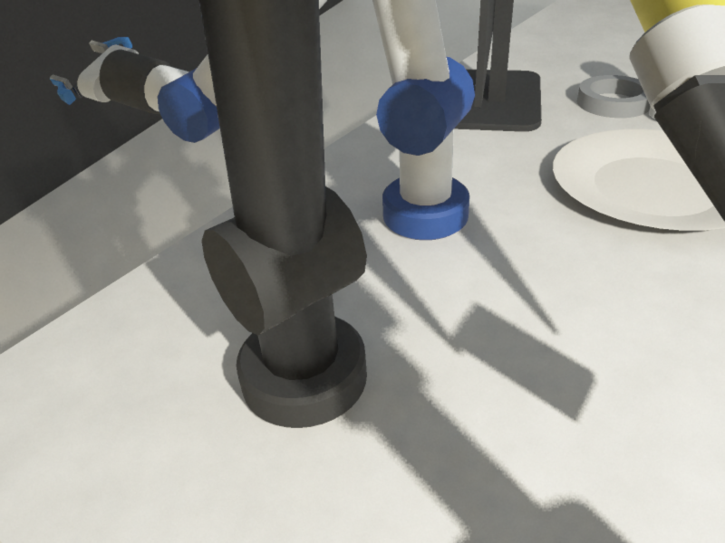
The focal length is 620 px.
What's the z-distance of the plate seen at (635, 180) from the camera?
75.4 cm
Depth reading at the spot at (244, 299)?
42.4 cm
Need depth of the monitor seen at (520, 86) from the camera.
99.0 cm
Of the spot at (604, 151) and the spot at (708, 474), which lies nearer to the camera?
The spot at (708, 474)
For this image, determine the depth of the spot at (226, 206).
256.0 cm
